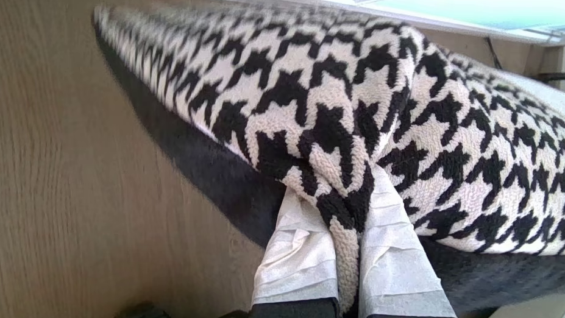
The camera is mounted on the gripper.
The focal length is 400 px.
Give the depth of the point at (442, 37) relative to the camera.

46.8 in

Compare the depth of the point at (30, 39) and the point at (488, 38). Which is farther?

the point at (488, 38)

How much distance separates the camera from the point at (4, 313)?

22.0 in

Compare the point at (12, 71) with the point at (105, 278): which one is closer to the camera?

the point at (12, 71)

